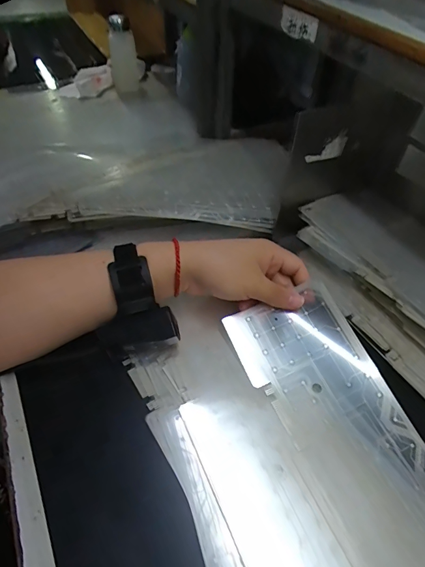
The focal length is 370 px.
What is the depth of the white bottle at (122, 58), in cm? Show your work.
Endpoints: (116, 13), (128, 92)
Physical size ≈ 16.6 cm
Apparent size = sqrt((128 - 116)^2 + (92 - 13)^2) = 80 px
Depth = focal length * physical size / apparent size = 370 * 16.6 / 80 = 76.8 cm
